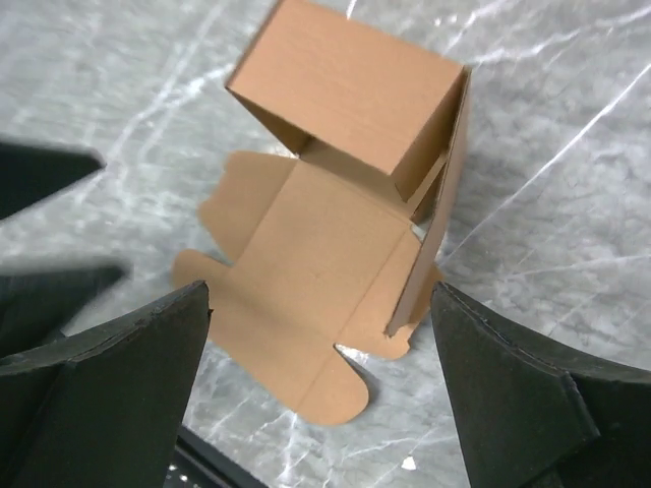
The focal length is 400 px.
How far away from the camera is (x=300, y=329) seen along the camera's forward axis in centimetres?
29.7

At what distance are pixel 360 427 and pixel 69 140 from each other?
0.382 meters

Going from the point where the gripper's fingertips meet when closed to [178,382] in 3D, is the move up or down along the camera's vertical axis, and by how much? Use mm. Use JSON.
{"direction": "down", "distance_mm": 23}

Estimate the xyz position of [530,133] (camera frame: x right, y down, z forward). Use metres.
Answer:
(0.127, -0.070, 0.256)

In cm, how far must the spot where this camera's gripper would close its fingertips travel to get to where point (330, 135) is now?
7.8

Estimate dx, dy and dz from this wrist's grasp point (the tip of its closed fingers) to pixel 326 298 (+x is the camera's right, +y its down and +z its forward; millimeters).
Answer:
(0, 23, 143)

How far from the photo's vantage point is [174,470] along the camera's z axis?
323 mm

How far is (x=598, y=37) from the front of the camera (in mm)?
248

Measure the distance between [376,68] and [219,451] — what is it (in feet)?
0.980

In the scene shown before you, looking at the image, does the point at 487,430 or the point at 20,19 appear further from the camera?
the point at 20,19

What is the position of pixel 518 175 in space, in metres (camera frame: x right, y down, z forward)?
(0.119, -0.043, 0.256)

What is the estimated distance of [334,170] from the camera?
29.9cm

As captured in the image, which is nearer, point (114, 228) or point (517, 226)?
point (517, 226)

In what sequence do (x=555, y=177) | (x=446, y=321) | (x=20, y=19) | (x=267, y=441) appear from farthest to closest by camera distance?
(x=20, y=19) > (x=267, y=441) > (x=555, y=177) > (x=446, y=321)

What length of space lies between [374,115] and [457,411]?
0.419ft

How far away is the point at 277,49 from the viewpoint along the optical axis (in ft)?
0.672

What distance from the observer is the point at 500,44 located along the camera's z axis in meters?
0.267

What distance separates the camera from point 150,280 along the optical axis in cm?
34.7

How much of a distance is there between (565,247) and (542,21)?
0.149 metres

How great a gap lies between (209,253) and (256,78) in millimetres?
168

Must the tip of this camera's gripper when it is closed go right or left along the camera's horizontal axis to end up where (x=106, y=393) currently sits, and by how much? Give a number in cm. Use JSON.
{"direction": "left", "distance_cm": 4.1}

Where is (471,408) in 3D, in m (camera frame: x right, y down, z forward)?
(0.036, 0.044, 0.104)

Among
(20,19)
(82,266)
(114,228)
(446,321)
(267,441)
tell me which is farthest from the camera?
(20,19)

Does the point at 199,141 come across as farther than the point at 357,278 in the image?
Yes

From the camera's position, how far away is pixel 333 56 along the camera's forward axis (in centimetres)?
19.5

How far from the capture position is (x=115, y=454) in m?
0.086

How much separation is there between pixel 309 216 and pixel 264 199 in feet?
0.134
